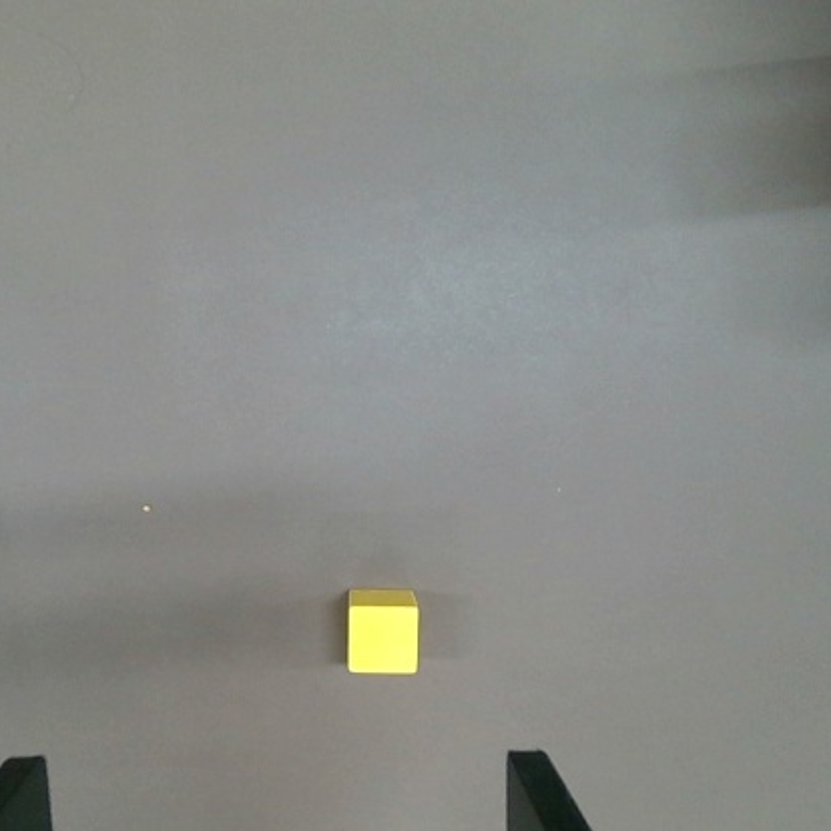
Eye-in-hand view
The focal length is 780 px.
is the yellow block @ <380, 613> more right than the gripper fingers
yes

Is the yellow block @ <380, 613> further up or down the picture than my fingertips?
up

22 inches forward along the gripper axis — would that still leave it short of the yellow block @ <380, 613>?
no

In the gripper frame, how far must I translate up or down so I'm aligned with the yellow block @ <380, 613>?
2.9 inches down

